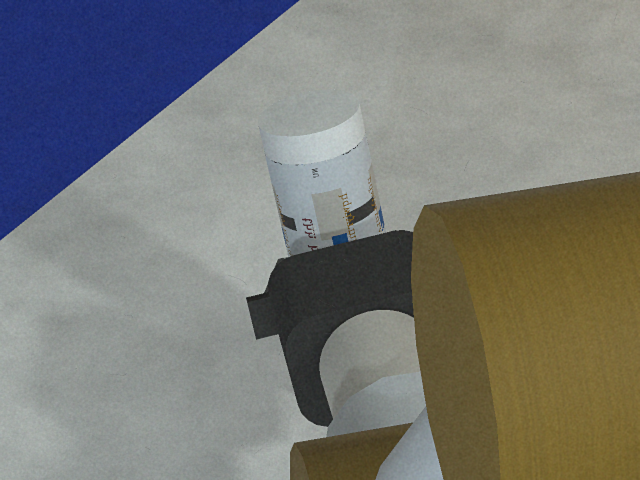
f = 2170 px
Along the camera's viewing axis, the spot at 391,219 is 1.3 m out.
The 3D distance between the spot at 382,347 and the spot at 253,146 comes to 0.4 m.
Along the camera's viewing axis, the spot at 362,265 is 1.0 m out.
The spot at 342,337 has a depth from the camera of 1.0 m.
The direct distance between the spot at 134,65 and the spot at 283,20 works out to 1.7 m.
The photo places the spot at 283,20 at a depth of 1.5 m.
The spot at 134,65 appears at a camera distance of 3.2 m.
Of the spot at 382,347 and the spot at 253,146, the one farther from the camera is the spot at 253,146.
